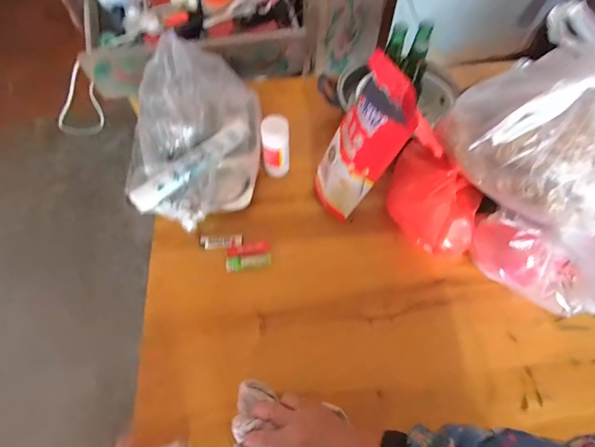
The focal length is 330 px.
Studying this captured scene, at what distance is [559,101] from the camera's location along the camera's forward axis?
1.271 ft

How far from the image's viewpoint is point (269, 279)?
57.1cm

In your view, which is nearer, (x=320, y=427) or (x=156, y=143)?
(x=320, y=427)

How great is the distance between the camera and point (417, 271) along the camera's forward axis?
1.865ft

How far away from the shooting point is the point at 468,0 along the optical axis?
1501mm

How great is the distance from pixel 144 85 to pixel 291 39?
0.433 metres

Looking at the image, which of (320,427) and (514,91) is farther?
(514,91)

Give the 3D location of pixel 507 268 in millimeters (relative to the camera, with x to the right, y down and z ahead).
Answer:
(339, 73, 531)

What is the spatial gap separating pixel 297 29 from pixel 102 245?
3.980ft

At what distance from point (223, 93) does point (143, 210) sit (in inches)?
11.91

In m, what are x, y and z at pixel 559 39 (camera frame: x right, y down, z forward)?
(0.316, -0.222, 0.397)

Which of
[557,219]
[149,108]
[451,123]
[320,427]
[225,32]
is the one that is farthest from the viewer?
[225,32]

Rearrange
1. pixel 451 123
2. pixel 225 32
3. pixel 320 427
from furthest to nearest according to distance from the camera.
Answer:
pixel 225 32 → pixel 451 123 → pixel 320 427

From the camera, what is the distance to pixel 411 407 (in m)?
0.502

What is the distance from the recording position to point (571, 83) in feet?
1.247

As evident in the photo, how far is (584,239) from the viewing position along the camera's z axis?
1.393 ft

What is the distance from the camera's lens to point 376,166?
0.521m

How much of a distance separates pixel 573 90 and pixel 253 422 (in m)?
0.561

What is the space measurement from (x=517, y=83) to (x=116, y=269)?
1.482 m

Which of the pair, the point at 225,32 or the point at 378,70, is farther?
the point at 225,32

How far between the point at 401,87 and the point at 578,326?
1.586ft

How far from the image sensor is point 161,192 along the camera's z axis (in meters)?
0.611

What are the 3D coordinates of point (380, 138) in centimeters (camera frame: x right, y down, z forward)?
(12.4, -12.6, 49.1)
